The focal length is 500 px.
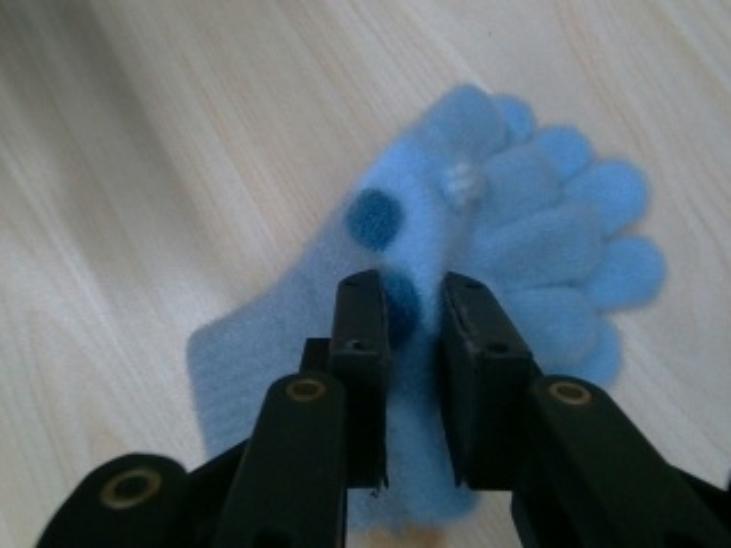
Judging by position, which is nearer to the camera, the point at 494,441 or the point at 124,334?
the point at 494,441

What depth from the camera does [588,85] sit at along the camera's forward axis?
157mm

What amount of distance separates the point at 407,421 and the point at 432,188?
4.1cm

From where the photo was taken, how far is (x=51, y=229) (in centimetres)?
15.8

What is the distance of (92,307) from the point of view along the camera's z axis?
0.154 meters

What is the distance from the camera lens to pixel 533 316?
124mm

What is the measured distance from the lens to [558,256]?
12.8 cm

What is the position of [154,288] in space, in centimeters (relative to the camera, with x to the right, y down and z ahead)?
(-6.6, 0.5, 15.4)

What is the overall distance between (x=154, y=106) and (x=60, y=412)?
102mm

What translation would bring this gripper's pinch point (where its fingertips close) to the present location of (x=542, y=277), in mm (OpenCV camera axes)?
(38, -6, 14)

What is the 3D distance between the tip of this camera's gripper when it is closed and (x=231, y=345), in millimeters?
58

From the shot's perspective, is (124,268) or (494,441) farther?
(124,268)

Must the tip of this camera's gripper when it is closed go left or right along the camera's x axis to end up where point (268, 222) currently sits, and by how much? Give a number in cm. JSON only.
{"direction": "left", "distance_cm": 3.8}

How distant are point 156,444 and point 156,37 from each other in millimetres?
133

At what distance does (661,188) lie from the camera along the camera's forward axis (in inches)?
5.95

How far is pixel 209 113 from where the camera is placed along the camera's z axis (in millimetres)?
161

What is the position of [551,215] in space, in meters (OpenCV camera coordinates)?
(0.047, -0.015, 0.125)

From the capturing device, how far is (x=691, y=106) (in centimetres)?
15.4

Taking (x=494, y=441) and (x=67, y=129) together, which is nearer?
(x=494, y=441)

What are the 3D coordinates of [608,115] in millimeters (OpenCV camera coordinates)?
(76, -49, 155)

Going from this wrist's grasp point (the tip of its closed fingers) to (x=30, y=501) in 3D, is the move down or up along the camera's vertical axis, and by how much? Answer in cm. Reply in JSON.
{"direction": "down", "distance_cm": 6.2}

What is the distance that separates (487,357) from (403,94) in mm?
118

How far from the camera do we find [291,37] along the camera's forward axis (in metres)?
0.164

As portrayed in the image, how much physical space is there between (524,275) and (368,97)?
80 millimetres
